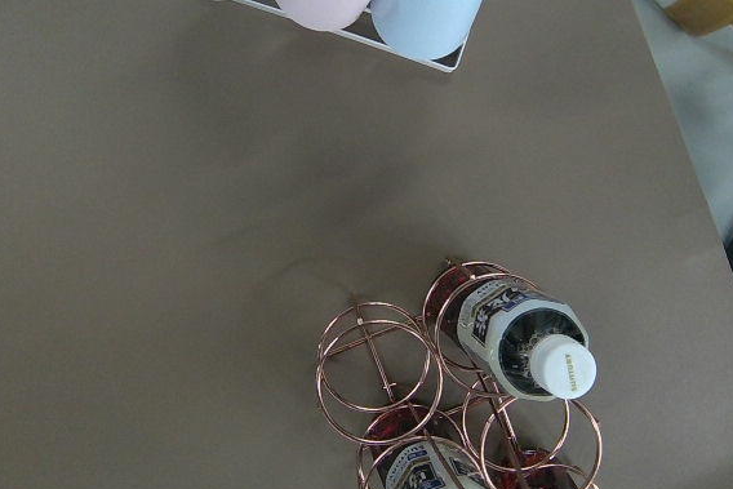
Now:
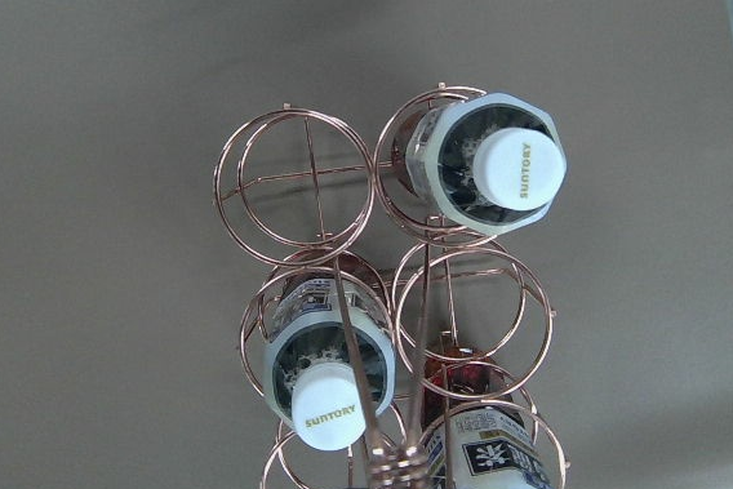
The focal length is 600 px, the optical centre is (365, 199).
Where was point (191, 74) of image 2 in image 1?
[261, 279]
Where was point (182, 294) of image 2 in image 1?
[284, 468]
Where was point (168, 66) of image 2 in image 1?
[240, 277]
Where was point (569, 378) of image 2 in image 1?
[612, 460]
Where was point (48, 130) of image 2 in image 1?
[141, 352]
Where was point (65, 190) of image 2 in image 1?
[164, 401]
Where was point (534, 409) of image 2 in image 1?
out of view
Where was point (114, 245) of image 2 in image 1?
[216, 439]
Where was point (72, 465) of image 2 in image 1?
out of view
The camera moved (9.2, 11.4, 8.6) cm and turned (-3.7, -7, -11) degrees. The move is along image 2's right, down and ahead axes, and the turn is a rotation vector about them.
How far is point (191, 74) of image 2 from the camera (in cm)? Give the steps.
Match in image 1: (261, 279)
Lens distortion: small
Corrected for the turn = (261, 279) rotated by (3.7, 7, 11) degrees = (326, 225)
Disparity in y = 225 - 74 = 151 px
Pixels from centre = 225 - 199 = 26 px
Depth = (focal length · move down - pixels from centre · move ahead) / disparity = (600 · 11.4 - 26 · 8.6) / 151 = (6840 - 223.6) / 151 = 6616.4 / 151 = 43.8 cm
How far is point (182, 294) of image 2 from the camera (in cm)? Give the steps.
Match in image 1: (284, 468)
Lens distortion: small
Corrected for the turn = (284, 468) rotated by (3.7, 7, 11) degrees = (314, 407)
Disparity in x = 314 - 182 = 132 px
Pixels from centre = 314 - 365 = -51 px
Depth = (focal length · move right - pixels from centre · move ahead) / disparity = (600 · 9.2 - (-51) · 8.6) / 132 = (5520 - (-438.6)) / 132 = 5958.6 / 132 = 45.1 cm
